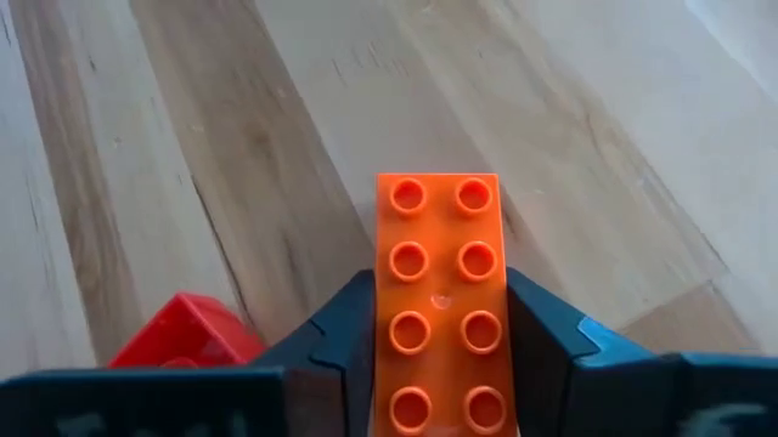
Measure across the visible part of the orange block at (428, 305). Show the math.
True span ~ 2.9 cm
Endpoints: (377, 305), (506, 305)
Apparent span = 506 - 377 = 129 px
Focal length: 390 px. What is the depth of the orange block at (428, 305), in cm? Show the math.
Distance = focal length * true span / apparent span = 390 * 2.9 / 129 = 8.8 cm
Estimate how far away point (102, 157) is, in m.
0.132
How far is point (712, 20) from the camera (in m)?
0.132
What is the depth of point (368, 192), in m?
0.122
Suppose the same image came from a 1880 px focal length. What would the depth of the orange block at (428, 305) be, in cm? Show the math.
Distance = focal length * true span / apparent span = 1880 * 2.9 / 129 = 42.3 cm
